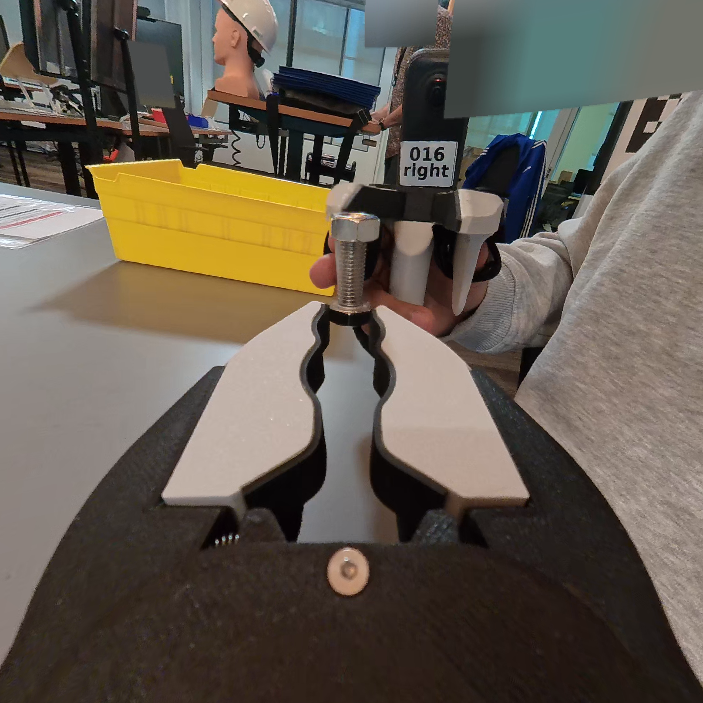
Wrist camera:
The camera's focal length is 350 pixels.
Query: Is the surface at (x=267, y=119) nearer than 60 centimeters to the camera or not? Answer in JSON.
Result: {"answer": false}
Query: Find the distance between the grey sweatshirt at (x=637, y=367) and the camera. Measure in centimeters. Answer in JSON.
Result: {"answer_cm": 20.4}
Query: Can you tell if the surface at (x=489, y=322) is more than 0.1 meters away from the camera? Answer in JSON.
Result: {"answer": true}
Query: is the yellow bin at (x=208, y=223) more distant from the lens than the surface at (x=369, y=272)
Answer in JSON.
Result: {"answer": true}
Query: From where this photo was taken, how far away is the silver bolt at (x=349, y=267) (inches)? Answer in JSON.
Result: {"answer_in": 5.0}
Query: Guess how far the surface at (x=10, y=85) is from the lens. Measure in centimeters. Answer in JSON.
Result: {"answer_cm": 265.9}
